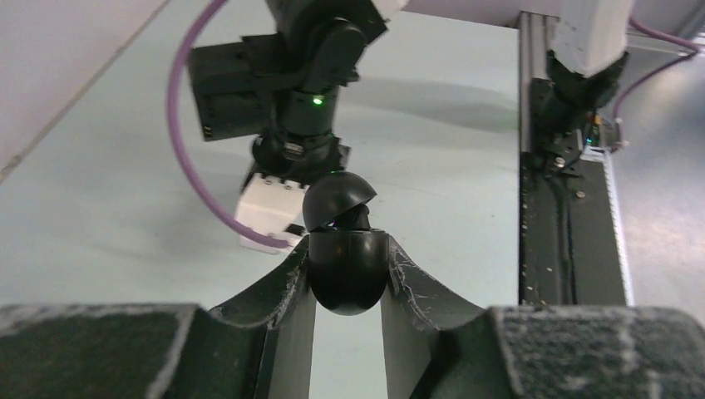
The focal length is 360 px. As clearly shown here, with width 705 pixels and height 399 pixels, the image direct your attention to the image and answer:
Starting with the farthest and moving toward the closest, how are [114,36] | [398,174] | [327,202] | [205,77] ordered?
[114,36] > [398,174] > [205,77] > [327,202]

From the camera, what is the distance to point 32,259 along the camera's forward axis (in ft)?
1.433

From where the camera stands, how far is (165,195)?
1.600ft

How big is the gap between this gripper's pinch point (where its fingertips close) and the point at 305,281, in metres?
0.047

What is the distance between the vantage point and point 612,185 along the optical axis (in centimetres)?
50.7

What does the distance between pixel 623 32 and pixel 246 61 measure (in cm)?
40.9

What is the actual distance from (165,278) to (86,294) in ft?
0.290

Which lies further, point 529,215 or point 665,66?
point 665,66

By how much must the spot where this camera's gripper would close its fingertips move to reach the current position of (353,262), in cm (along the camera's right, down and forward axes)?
(0.1, -0.1, -4.6)

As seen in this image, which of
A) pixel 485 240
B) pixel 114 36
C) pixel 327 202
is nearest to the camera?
pixel 327 202

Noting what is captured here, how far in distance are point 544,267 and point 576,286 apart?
4.0cm

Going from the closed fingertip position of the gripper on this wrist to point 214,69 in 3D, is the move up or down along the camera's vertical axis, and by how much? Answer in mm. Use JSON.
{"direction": "up", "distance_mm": 112}

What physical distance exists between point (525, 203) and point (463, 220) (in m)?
0.093

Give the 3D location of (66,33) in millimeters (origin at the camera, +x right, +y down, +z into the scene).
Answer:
(-458, -263, 561)

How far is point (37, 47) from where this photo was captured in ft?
1.723

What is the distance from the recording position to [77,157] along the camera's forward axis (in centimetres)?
52.0

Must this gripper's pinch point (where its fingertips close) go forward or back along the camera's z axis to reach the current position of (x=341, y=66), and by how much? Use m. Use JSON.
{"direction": "forward", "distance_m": 0.105}

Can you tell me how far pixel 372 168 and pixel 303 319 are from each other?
43.5 cm

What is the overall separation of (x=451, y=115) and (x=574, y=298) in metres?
0.314

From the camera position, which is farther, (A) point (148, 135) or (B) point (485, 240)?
(A) point (148, 135)

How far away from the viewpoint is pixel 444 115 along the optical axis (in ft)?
1.889

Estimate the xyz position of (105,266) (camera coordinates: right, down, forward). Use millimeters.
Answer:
(-305, 82, 434)

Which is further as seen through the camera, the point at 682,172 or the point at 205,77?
the point at 682,172

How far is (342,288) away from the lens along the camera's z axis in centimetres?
10.5

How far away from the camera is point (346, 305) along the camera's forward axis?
107 mm

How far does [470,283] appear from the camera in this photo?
1.417 feet

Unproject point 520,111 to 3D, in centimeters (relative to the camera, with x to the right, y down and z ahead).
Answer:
(27.2, -14.5, 58.5)
